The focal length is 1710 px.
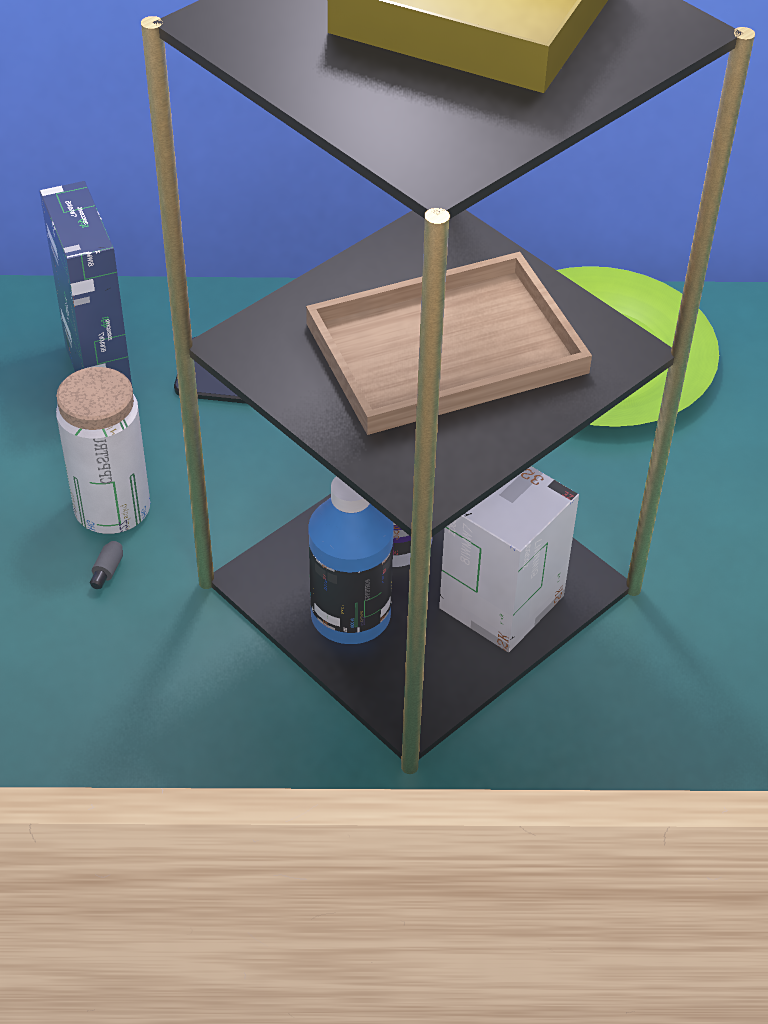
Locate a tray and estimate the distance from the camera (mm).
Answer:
[479, 342], 1216 mm

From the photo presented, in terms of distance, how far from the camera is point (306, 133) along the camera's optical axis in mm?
956

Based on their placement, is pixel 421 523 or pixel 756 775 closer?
pixel 421 523

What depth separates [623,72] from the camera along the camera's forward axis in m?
0.992

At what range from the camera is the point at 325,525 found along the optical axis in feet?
4.231

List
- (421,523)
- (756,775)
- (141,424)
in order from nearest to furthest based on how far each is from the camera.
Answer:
(421,523) → (756,775) → (141,424)

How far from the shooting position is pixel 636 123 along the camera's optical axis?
183.1cm

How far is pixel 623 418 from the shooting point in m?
1.528

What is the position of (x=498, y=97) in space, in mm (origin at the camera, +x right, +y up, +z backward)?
(65, 236, -974)

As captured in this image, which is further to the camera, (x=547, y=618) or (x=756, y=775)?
(x=547, y=618)

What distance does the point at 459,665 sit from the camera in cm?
135.5

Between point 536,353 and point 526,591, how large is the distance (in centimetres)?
20.8

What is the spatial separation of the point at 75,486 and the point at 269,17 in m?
0.510

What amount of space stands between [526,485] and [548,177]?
2.206 feet

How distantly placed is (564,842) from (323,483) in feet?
2.315

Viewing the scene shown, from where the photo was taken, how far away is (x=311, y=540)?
1302mm

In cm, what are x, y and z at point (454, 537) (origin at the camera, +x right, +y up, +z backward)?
(5.4, -2.0, -131.6)

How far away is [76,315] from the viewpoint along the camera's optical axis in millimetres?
1451
